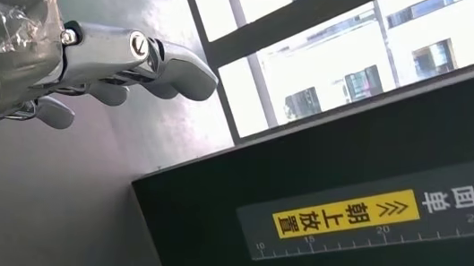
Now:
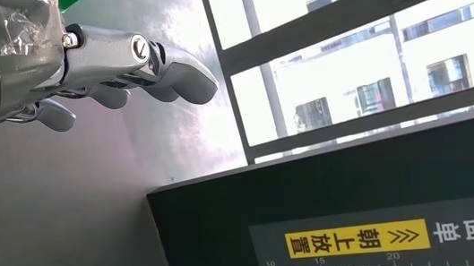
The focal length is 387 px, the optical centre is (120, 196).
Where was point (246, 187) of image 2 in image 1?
[234, 167]
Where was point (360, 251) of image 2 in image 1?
[349, 226]
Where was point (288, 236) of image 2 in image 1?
[275, 216]
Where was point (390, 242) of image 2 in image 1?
[379, 215]
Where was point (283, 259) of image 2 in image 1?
[272, 239]
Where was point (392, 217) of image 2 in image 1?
[380, 189]
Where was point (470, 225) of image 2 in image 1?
[459, 192]
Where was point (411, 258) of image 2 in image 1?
[401, 230]
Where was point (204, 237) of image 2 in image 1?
[192, 222]
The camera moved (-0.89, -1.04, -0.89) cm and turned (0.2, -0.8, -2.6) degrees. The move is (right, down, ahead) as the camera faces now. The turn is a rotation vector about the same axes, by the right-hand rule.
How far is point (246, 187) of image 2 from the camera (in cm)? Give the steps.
Same point in image 1: (234, 167)
Lens distortion: small
With the camera's turn undone = (234, 167) rotated by (-0.2, 0.8, 2.6) degrees = (241, 174)
Shift in y = 174 − 187 = -13 px
Pixels from centre = 174 − 196 = -22 px
Depth = (focal length × move down − pixels from centre × move ahead) / shift = (387 × (-1.04) − (-22) × (-0.89)) / (-13) = (-402.48 − 19.58) / (-13) = -422.06 / (-13) = 32.5 cm
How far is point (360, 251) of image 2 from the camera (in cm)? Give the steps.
Same point in image 1: (349, 226)
Lens distortion: small
With the camera's turn undone = (349, 226) rotated by (-0.2, 0.8, 2.6) degrees = (355, 238)
Shift in y = 238 − 251 = -13 px
Pixels from centre = 238 − 196 = 42 px
Depth = (focal length × move down − pixels from centre × move ahead) / shift = (387 × (-1.04) − 42 × (-0.89)) / (-13) = (-402.48 − (-37.38)) / (-13) = -365.1 / (-13) = 28.1 cm
